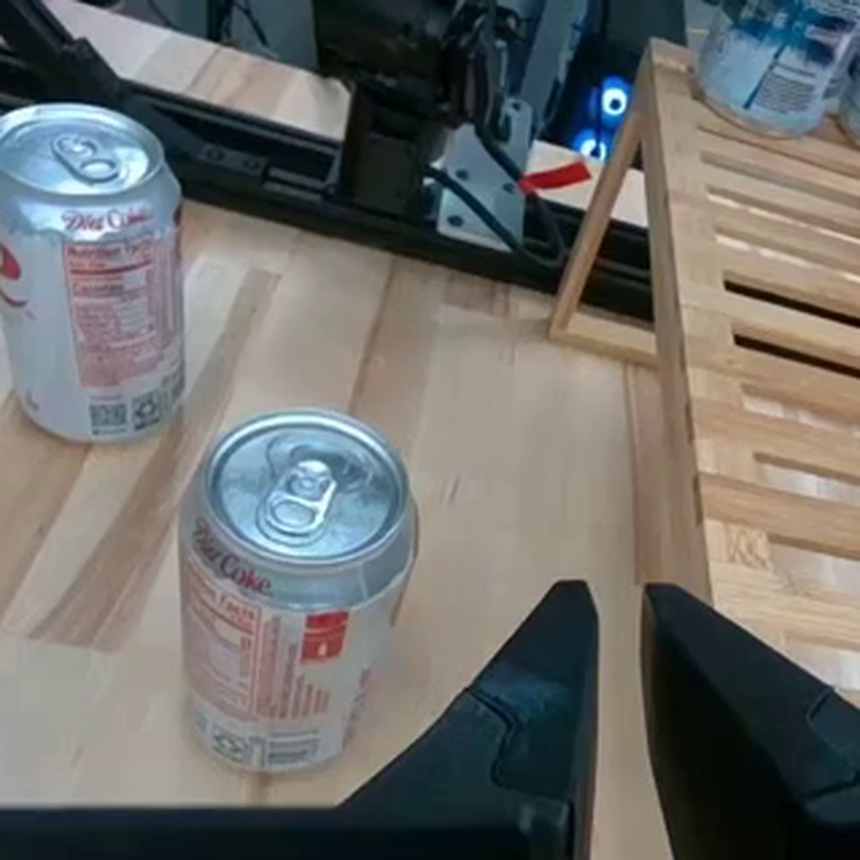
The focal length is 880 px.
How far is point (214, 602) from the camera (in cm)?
23.0
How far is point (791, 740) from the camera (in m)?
0.067
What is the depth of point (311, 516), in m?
0.229
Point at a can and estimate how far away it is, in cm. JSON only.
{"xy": [76, 179], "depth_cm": 28.9}
